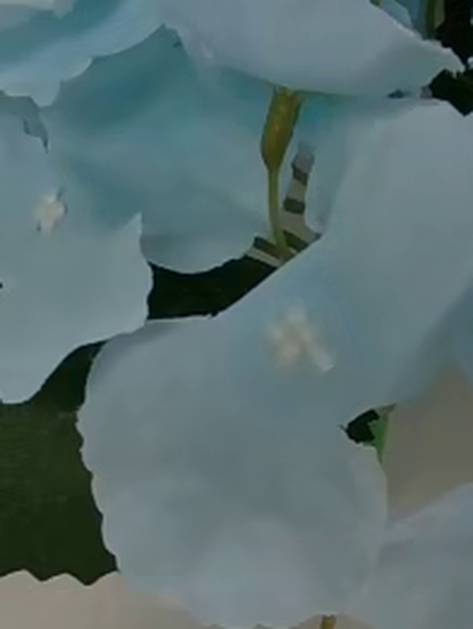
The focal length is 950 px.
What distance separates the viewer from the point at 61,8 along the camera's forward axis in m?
0.119

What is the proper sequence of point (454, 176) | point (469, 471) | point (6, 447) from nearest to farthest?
1. point (454, 176)
2. point (6, 447)
3. point (469, 471)

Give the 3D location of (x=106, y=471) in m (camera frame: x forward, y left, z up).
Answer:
(0.112, 0.016, -0.019)

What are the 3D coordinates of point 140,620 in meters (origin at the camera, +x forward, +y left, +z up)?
(0.216, 0.022, -0.073)

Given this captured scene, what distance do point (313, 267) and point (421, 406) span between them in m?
0.113

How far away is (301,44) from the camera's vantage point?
0.098 metres

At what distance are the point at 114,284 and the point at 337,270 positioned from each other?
2.6 cm

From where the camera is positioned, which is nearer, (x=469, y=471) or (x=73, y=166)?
(x=73, y=166)

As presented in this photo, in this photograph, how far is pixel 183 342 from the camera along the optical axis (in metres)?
0.109

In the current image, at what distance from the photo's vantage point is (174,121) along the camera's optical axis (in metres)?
0.125

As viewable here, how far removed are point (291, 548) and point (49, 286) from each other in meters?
0.043

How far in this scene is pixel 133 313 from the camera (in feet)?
0.353

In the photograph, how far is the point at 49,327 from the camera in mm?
113

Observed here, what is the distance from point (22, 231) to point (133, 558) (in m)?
0.044

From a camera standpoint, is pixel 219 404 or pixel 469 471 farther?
pixel 469 471

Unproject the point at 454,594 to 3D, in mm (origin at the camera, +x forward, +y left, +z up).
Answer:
(115, -27, -34)

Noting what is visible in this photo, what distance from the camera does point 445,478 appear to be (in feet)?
0.707

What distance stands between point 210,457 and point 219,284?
0.083 ft

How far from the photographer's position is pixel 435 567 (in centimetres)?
11.4

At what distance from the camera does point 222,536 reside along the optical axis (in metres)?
0.109

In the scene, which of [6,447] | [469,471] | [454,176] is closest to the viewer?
[454,176]

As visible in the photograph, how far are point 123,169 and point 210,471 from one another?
0.136 feet

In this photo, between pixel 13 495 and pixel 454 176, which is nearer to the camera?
pixel 454 176
